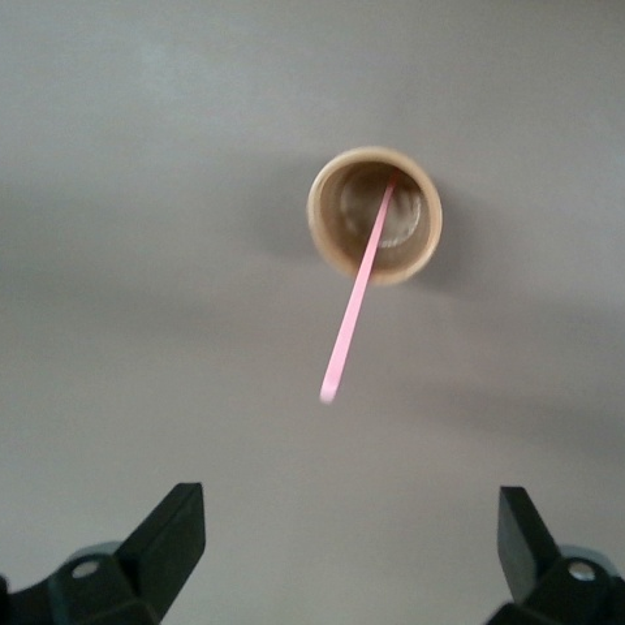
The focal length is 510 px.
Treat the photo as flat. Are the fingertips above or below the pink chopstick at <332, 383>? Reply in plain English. The fingertips appear below the pink chopstick at <332, 383> in the photo.
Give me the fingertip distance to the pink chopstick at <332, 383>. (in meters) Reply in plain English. The straight-line distance between the gripper tips and the pink chopstick at <332, 383> is 0.097 m.
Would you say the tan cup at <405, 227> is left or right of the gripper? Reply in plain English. For alignment with the tan cup at <405, 227>, the direction of travel is right.
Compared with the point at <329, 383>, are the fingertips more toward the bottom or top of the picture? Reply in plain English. The fingertips are closer to the bottom edge than the point at <329, 383>.
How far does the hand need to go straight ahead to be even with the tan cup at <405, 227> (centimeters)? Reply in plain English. In the pointing direction, the distance still to close between the jaws and the tan cup at <405, 227> is 27.0 cm.
